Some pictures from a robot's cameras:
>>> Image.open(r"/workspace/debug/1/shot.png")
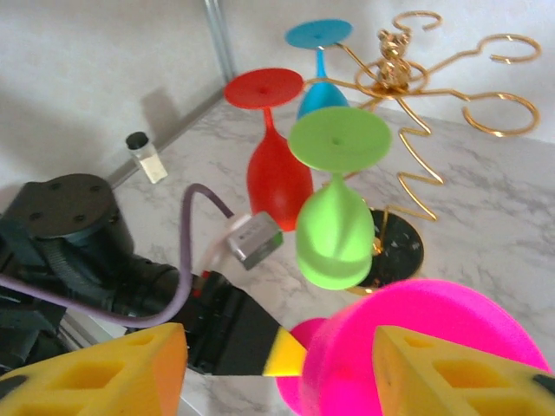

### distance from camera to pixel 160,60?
815 mm

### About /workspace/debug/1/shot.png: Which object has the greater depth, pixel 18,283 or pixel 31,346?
pixel 31,346

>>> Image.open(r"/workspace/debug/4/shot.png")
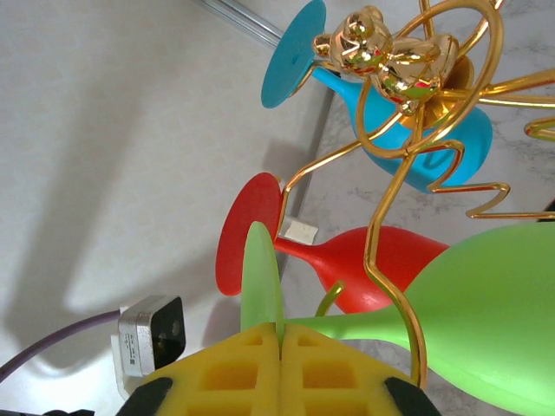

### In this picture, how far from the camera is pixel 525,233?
128 mm

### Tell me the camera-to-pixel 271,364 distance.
69 mm

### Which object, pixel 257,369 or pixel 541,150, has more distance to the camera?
pixel 541,150

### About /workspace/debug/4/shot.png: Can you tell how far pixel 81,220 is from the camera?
623 mm

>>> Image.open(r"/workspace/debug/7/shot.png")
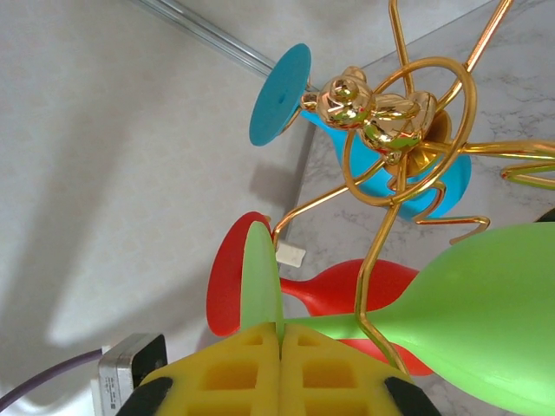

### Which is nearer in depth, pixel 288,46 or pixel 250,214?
pixel 250,214

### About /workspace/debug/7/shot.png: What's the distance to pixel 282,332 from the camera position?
84 mm

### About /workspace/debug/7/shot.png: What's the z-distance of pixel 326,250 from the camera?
633 mm

